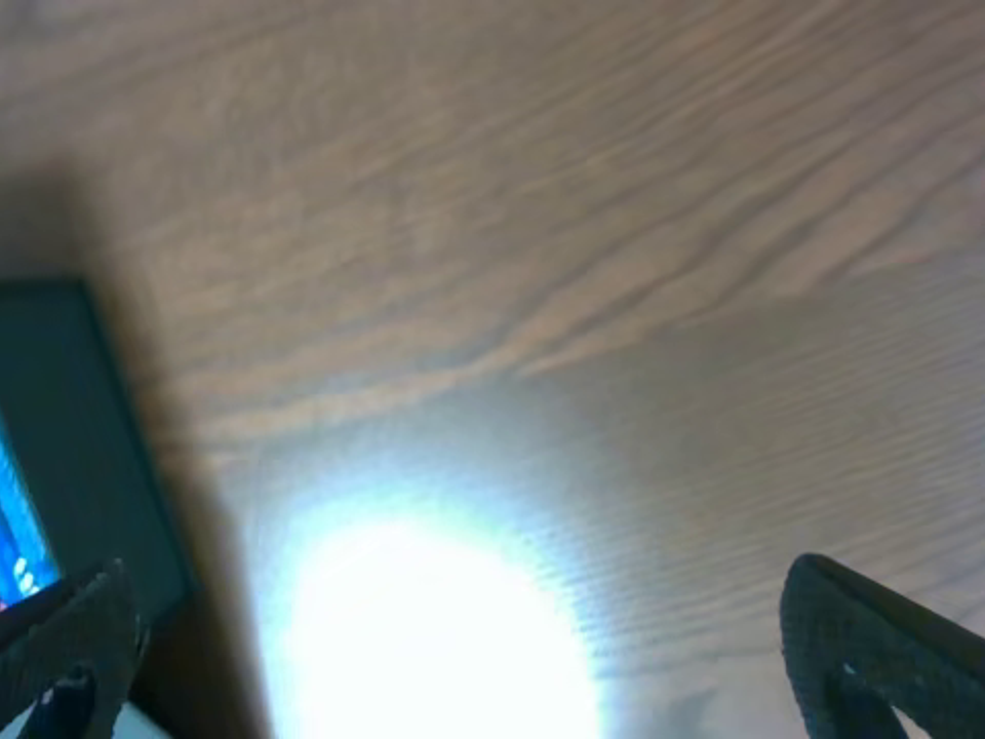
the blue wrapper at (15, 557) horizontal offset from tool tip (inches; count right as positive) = -7.5
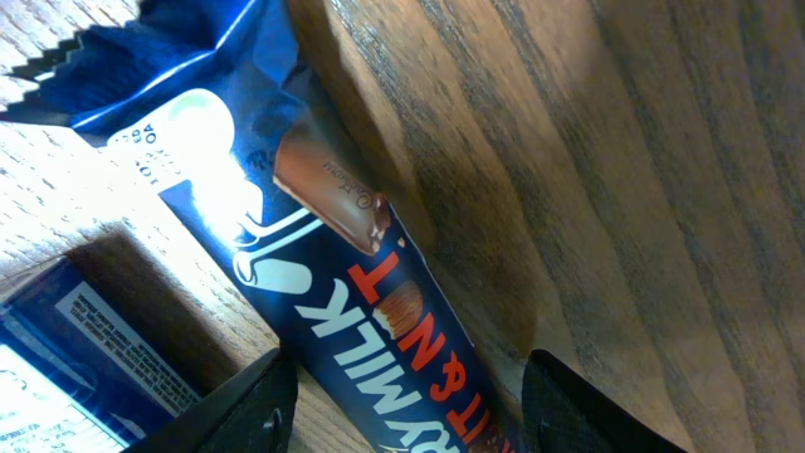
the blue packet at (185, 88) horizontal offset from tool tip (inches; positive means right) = -1.1
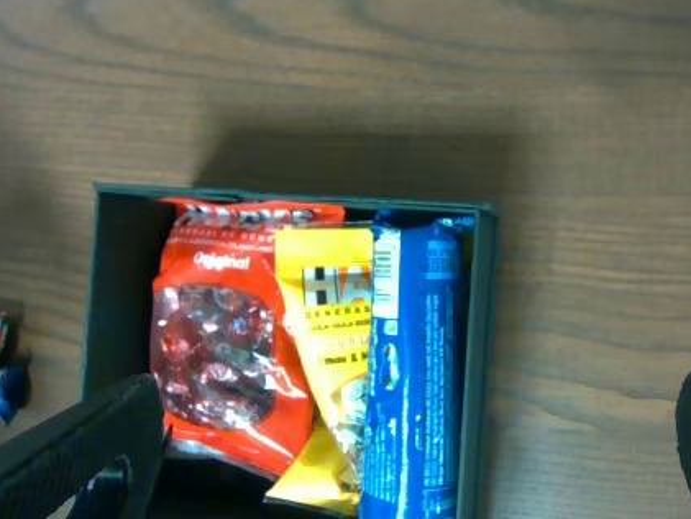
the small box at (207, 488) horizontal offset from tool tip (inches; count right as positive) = -4.8
